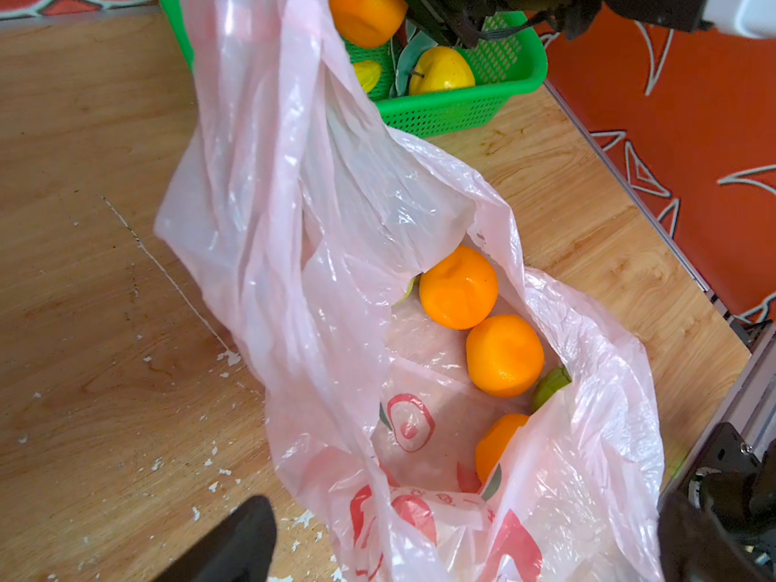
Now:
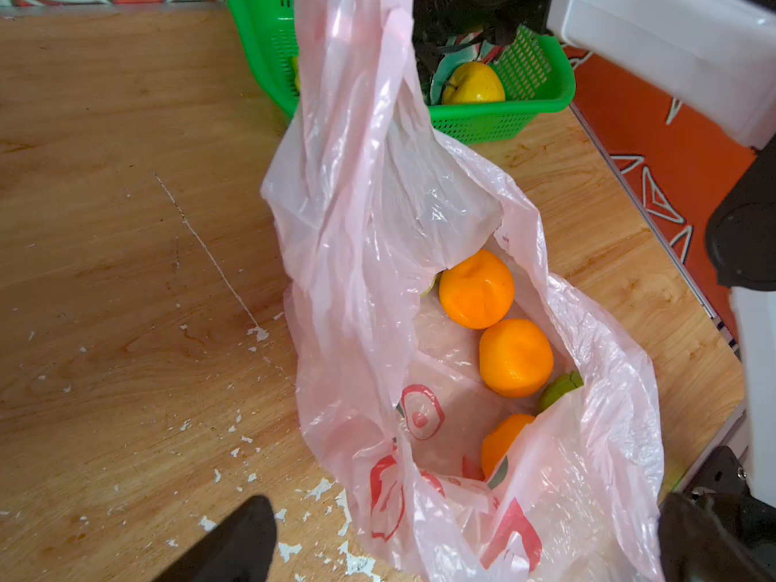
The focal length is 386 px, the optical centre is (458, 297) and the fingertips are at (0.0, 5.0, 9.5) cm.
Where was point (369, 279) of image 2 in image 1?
[324, 305]
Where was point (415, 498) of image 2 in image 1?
[392, 541]
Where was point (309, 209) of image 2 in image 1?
[220, 245]
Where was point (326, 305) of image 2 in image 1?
[267, 345]
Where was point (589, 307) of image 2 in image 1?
[573, 301]
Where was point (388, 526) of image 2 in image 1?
[370, 565]
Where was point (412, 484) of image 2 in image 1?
[387, 526]
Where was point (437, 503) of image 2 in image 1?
[417, 543]
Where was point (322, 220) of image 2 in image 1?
[241, 255]
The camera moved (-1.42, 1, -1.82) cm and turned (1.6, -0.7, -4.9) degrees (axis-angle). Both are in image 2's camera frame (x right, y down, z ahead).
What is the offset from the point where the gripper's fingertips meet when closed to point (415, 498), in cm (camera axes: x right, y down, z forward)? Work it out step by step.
Same point in image 1: (392, 541)
Lens distortion: small
Corrected for the turn = (392, 541) rotated by (-1.6, 0.7, 4.9) degrees = (374, 549)
Parallax in y = 549 - 498 = 51 px
Pixels from centre = 549 - 297 = 252 px
Depth = (focal length * move down - pixels from centre * move ahead) / parallax = (386 * 1 - 252 * (-1.82)) / 51 = (386 - (-458.64)) / 51 = 844.64 / 51 = 16.6 cm
Right of the camera: about -1.9 cm
Down from the camera: about 8.1 cm
Offset = (right, down, depth) - fingertips = (-1.9, 8.1, 16.6) - (0.0, 5.0, 9.5) = (-1.9, 3.1, 7.1) cm
Between the fingers? no
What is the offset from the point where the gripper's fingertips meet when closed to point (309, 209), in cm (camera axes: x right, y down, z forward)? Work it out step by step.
Same point in image 1: (220, 245)
Lens distortion: small
Corrected for the turn = (220, 245) rotated by (-1.6, 0.7, 4.9) degrees = (232, 237)
Parallax in x = 232 - 309 = -77 px
Pixels from centre = 232 - 458 = -226 px
Depth = (focal length * move right - pixels from centre * move ahead) / parallax = (386 * (-1.42) - (-226) * (-1.82)) / (-77) = (-548.12 - 411.32) / (-77) = -959.44 / (-77) = 12.5 cm
Right of the camera: about -4.9 cm
Down from the camera: about -2.7 cm
Offset = (right, down, depth) - fingertips = (-4.9, -2.7, 12.5) - (0.0, 5.0, 9.5) = (-4.9, -7.7, 3.0) cm
Between the fingers? no
